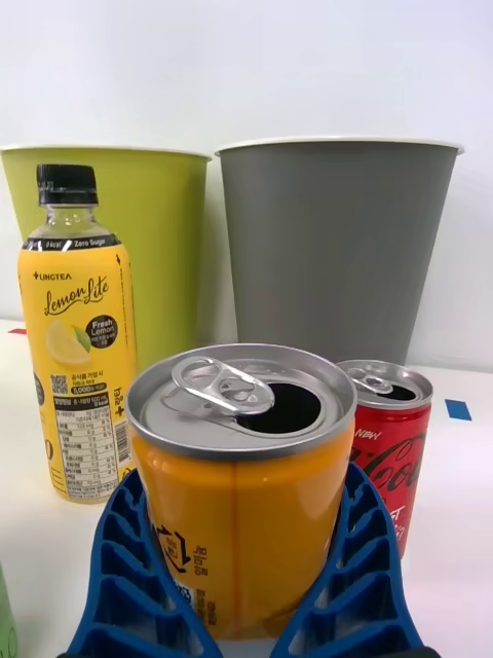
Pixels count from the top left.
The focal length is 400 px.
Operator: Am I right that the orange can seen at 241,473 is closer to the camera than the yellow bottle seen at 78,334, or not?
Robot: Yes
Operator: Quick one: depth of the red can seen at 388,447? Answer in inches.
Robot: Close to 7.3 in.
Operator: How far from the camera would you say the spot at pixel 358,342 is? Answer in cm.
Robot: Around 33.0 cm.
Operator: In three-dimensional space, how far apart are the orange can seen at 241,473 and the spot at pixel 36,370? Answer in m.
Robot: roughly 0.196 m
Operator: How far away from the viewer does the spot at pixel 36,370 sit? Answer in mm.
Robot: It's about 238 mm away.
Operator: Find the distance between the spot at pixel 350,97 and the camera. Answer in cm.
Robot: 42.1 cm from the camera.
